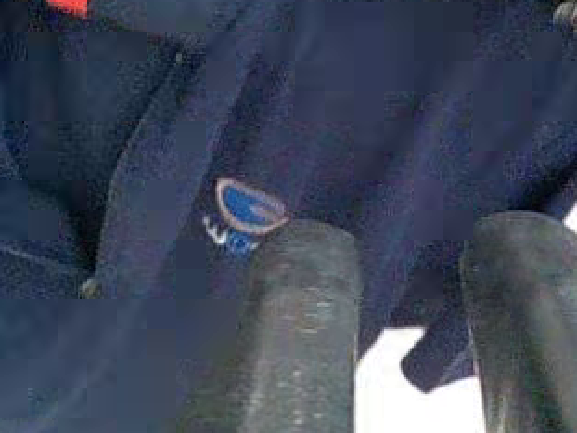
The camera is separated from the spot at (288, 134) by 0.273 metres.
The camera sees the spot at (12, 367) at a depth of 0.313 metres.
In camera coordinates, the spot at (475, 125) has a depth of 0.273 metres.
